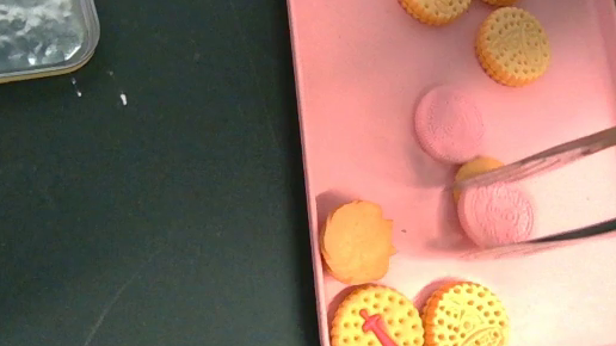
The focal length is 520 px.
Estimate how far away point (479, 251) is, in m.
0.279
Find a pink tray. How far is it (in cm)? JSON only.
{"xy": [586, 292], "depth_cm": 29.7}
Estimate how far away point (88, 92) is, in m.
0.249
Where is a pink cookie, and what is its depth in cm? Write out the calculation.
Pixel: (445, 117)
Edge pixels: (443, 160), (454, 90)
Apparent size = sqrt((454 - 443)^2 + (160 - 90)^2) = 71 px
True size ≈ 4.1 cm
Depth = focal length * true size / apparent size = 520 * 4.1 / 71 = 30.0 cm
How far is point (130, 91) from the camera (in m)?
0.254
